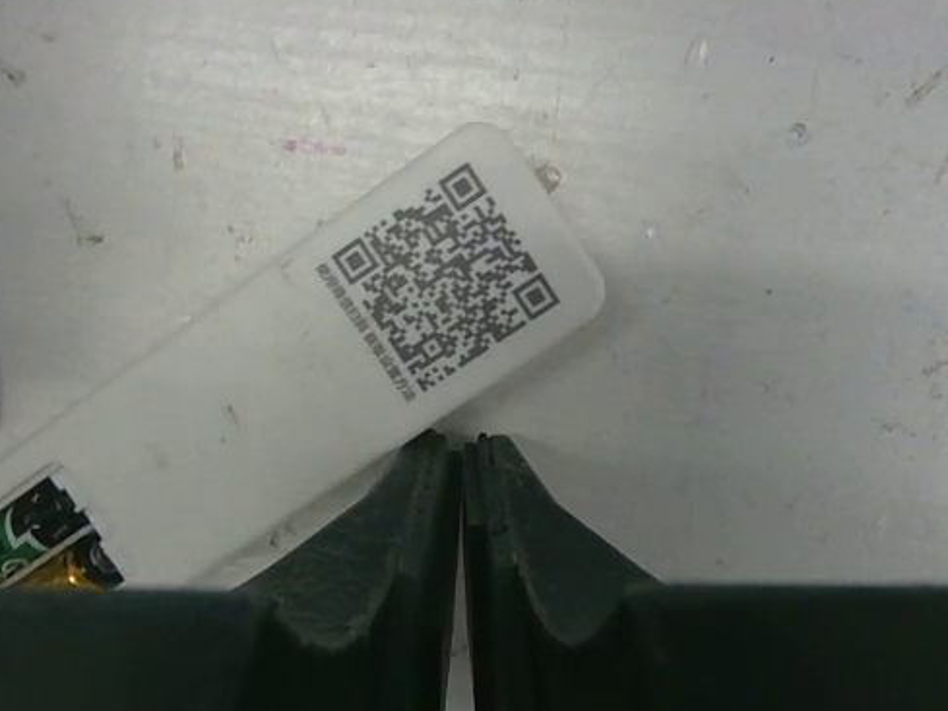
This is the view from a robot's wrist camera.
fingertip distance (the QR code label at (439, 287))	1.4 inches
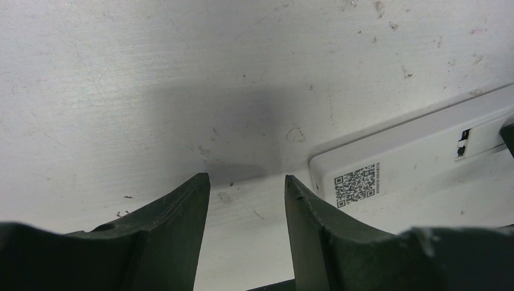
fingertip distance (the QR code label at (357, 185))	2.6 inches
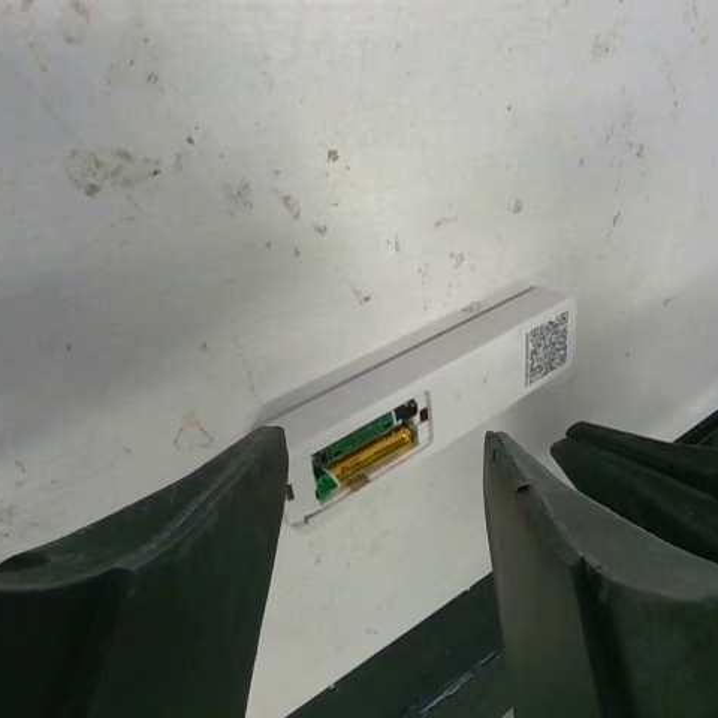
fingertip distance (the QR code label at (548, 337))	5.5 inches
